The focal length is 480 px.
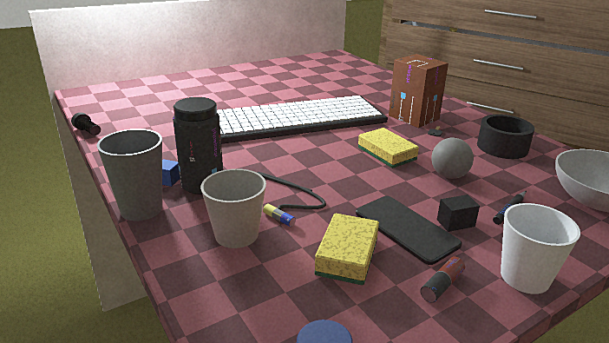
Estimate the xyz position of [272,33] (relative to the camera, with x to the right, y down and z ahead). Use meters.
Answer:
(-0.086, -0.377, 1.304)

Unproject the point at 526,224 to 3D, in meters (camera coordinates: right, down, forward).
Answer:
(0.272, 0.065, 0.575)

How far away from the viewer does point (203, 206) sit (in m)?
0.699

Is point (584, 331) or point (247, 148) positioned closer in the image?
point (247, 148)

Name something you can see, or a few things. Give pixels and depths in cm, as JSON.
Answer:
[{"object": "ball", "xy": [452, 158], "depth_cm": 73.7}, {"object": "cup", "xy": [531, 256], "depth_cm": 51.7}, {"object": "battery", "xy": [442, 280], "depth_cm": 53.9}, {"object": "sponge", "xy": [388, 148], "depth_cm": 81.1}]

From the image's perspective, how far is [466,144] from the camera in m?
0.748

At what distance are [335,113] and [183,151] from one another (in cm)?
37.3

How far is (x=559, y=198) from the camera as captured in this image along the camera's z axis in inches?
28.70

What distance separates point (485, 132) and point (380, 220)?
325 millimetres

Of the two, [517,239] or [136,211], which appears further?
[136,211]

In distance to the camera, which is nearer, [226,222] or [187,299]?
[187,299]

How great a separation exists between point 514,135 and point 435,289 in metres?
0.414

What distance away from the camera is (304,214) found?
2.246 ft

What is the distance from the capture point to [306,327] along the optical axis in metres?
0.429

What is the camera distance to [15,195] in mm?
1933

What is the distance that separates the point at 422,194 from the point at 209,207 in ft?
1.088

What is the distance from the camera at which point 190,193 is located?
0.729m

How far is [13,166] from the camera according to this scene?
2.134 meters
